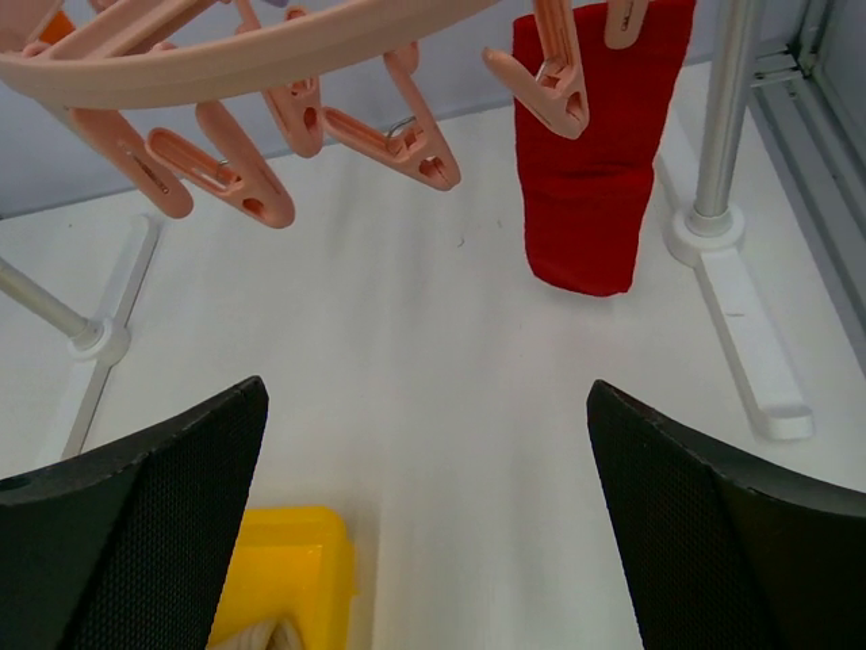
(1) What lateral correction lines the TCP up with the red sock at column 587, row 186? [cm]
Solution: 9.7cm right
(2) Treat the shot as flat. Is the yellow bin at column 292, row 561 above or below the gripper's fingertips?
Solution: below
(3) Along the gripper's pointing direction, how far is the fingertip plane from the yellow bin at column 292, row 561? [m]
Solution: 0.039m
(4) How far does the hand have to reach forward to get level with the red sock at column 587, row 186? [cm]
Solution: 19.6cm
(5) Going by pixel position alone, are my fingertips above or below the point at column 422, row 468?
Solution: above
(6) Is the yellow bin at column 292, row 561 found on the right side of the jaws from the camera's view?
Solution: no
